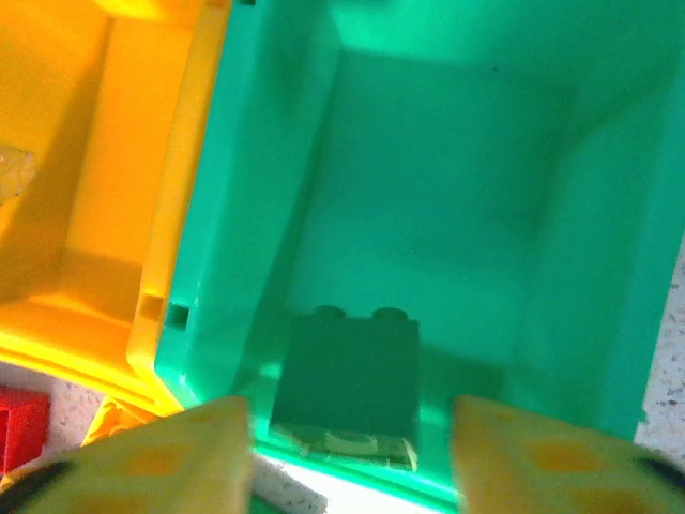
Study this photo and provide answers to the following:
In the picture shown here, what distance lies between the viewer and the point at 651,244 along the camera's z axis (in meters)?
0.094

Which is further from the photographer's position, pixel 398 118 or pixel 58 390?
pixel 58 390

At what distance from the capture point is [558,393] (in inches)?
4.60

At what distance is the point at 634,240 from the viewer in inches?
3.76

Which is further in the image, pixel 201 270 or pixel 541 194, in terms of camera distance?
pixel 541 194

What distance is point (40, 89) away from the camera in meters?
0.180

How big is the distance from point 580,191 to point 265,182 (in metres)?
0.101

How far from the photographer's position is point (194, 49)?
0.116m

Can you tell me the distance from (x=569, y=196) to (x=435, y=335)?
0.074m

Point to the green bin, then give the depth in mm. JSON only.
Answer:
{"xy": [268, 213], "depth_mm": 143}

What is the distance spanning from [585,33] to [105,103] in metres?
0.209

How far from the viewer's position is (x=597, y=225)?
0.379 ft

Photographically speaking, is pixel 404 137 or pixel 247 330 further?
pixel 404 137

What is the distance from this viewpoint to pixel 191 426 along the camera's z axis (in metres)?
0.074

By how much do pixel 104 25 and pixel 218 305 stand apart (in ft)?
0.559

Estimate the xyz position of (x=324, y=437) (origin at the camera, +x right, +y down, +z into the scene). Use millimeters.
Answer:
(-4, 41, 96)

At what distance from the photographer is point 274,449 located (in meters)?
0.156

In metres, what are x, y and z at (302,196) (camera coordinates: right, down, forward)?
(-0.017, -0.027, 0.174)
